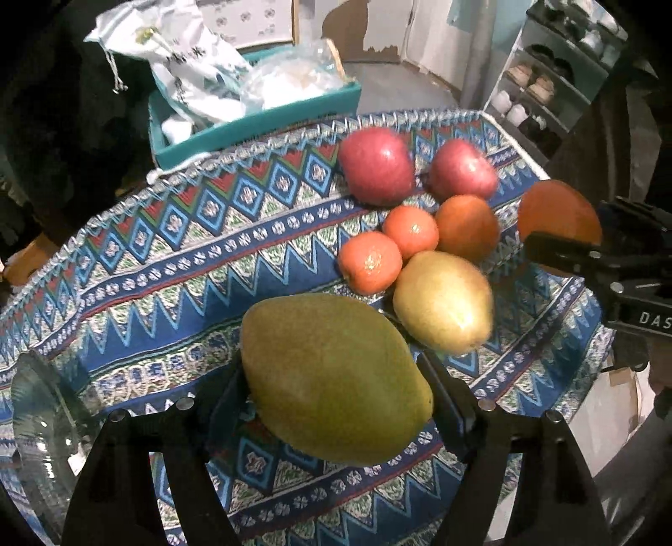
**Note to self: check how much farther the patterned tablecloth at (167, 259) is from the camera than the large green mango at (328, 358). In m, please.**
Around 0.105 metres

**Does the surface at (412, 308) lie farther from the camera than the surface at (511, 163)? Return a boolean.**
False

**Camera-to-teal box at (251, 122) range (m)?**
Around 0.299 metres

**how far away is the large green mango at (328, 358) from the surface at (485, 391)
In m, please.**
Around 0.167 metres

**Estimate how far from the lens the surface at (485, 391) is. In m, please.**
Around 0.169 metres

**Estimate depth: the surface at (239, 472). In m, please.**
Around 0.130 metres

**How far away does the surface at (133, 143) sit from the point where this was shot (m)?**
Around 0.353 metres

